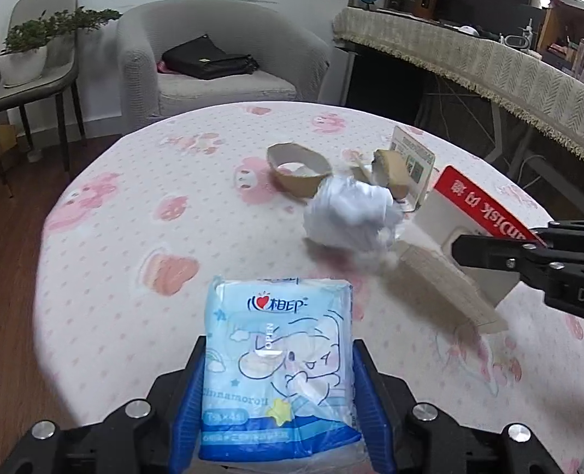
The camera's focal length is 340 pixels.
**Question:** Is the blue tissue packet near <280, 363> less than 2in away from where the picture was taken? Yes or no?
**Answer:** No

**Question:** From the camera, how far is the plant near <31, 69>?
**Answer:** The camera is 871mm from the plant near <31, 69>.

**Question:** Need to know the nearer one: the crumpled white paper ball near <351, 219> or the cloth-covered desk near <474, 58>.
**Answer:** The crumpled white paper ball, it seems.

